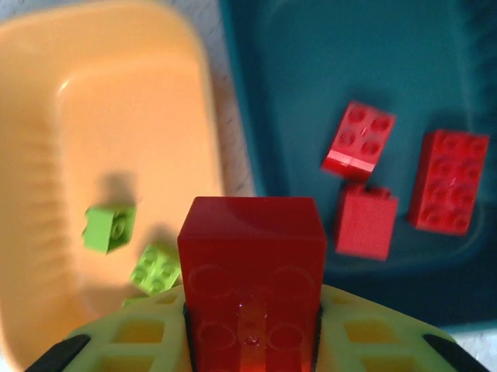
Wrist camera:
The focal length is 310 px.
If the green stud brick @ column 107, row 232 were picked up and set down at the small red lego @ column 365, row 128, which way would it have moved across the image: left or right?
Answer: right
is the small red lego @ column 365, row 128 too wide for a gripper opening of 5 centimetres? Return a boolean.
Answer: False
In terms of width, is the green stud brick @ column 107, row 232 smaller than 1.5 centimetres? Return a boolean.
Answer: False
